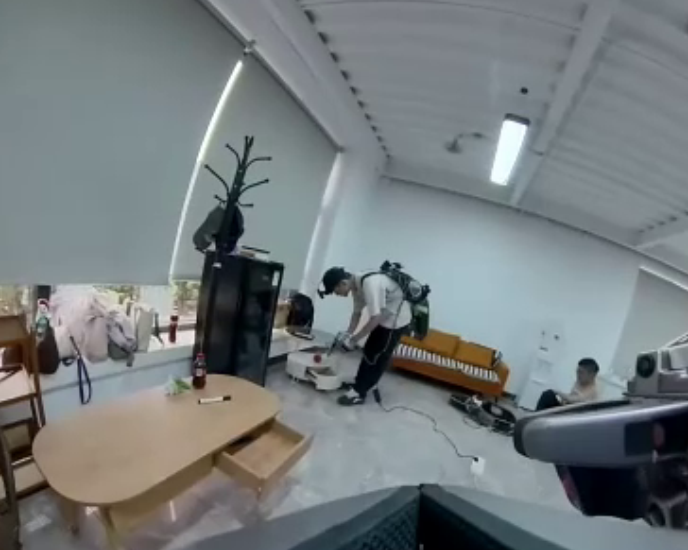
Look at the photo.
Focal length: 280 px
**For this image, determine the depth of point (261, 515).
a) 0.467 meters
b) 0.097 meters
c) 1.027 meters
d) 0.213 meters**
c

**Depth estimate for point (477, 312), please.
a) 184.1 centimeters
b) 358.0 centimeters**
b

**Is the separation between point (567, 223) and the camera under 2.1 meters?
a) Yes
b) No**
b

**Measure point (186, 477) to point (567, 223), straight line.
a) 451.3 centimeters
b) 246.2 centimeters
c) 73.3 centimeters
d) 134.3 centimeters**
a

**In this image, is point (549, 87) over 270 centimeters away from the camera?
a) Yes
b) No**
b

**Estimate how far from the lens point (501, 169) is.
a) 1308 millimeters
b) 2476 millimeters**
b

